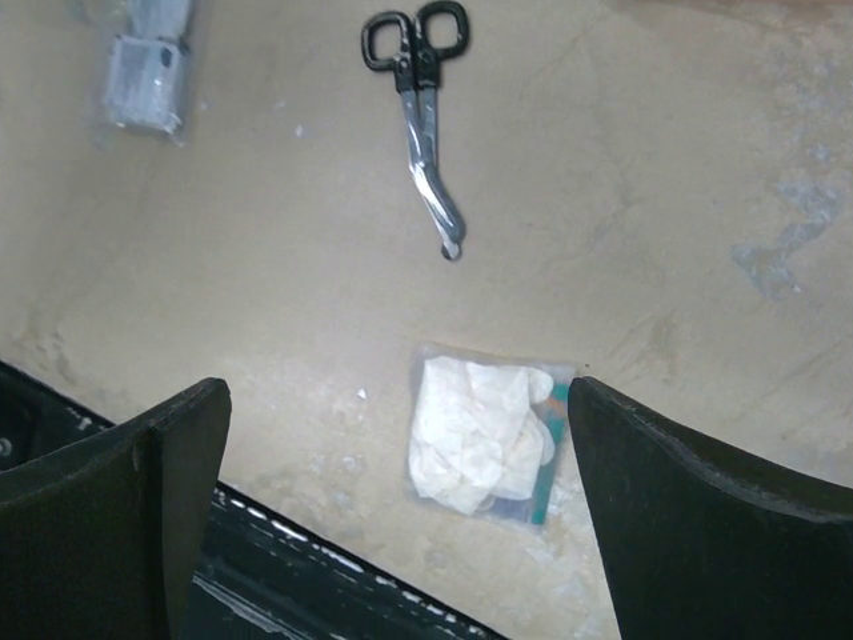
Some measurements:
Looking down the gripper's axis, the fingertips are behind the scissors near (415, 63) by 24.2 centimetres.
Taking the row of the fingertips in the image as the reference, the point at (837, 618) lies below it.
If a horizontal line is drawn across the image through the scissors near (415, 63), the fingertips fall below it.
